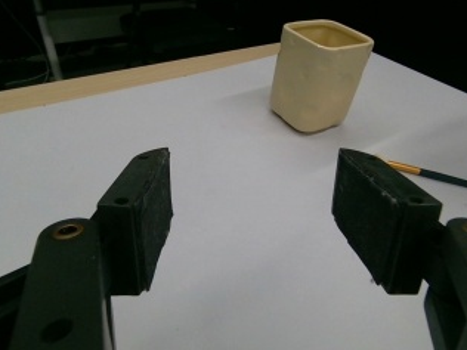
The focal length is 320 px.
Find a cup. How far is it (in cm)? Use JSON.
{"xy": [321, 73], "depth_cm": 33.9}
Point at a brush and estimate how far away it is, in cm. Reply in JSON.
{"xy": [455, 179], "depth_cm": 34.9}
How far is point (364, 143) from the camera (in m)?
0.395
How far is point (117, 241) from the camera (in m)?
0.077
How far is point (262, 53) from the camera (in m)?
0.642
